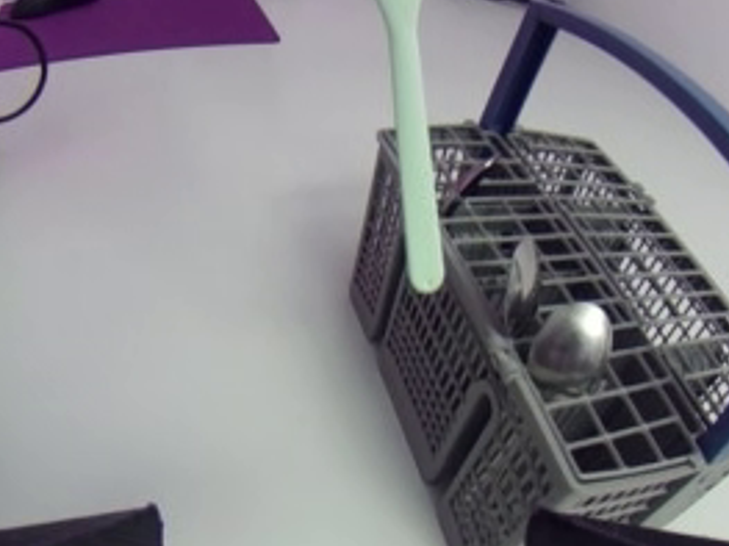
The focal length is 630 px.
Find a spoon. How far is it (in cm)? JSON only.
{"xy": [572, 347], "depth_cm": 21.3}
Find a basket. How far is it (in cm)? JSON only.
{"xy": [613, 450], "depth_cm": 21.3}
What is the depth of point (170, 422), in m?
0.328
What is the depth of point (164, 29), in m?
0.650
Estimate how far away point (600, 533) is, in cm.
8.7
